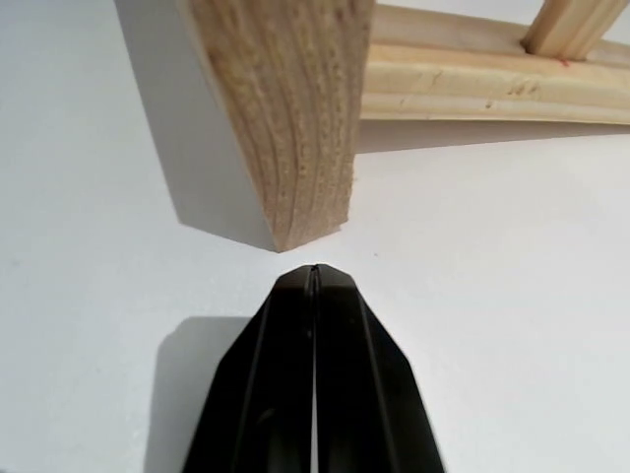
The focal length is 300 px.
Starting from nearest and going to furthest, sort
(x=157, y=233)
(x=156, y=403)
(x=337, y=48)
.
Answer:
(x=337, y=48) → (x=156, y=403) → (x=157, y=233)

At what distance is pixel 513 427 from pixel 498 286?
52 mm

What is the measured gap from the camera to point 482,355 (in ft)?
0.354

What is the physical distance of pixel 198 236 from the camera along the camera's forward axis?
117 millimetres

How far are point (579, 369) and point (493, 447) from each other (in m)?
0.048

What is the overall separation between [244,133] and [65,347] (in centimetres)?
8.7

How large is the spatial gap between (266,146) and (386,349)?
60 millimetres

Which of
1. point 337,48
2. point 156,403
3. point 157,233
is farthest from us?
point 157,233

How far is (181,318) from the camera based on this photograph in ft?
0.334

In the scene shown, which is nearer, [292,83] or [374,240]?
[292,83]

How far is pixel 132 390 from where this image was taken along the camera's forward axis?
90 mm

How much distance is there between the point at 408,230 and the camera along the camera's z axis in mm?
131

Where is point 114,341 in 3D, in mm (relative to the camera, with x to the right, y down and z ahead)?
(-64, 29, 96)

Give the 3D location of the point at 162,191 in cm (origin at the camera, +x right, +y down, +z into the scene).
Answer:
(-6.4, -2.5, 12.5)

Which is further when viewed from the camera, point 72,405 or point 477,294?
point 477,294

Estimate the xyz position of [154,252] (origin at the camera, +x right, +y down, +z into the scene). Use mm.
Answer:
(-60, 0, 112)

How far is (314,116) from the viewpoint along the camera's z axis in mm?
79

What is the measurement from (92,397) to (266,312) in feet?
0.207

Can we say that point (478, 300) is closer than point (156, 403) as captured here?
No

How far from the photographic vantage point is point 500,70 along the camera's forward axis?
11.5cm

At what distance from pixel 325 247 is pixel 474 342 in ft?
0.216

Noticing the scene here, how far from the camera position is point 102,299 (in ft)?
0.335

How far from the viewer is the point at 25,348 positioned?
3.59 inches
